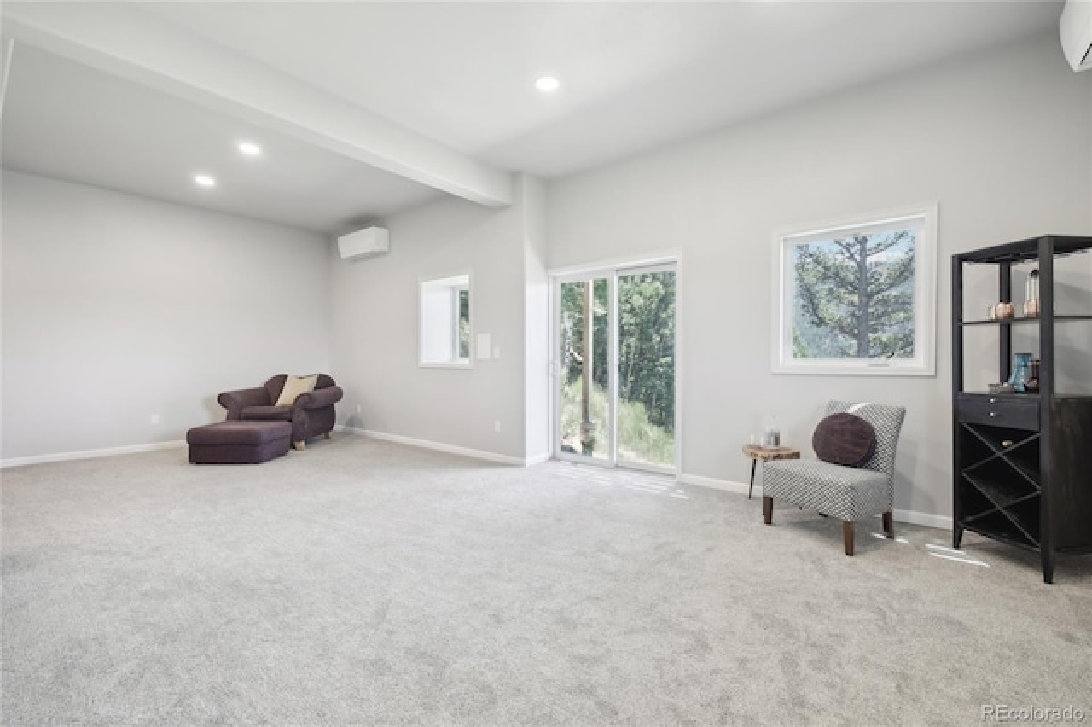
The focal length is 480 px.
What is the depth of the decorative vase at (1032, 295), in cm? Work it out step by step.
Endpoints: (1033, 268), (1033, 316)
Real size ≈ 25.4 cm
Size in pixels = 316 - 268 = 48 px
Distance from the camera = focal length · real size / size in pixels = 480 · 25.4 / 48 = 254.0 cm
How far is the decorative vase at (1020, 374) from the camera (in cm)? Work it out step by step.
Endpoints: (1024, 352), (1017, 391)
Real size ≈ 21.8 cm
Size in pixels = √((1024 - 1017)² + (391 - 352)²) = 40 px
Distance from the camera = focal length · real size / size in pixels = 480 · 21.8 / 40 = 261.6 cm
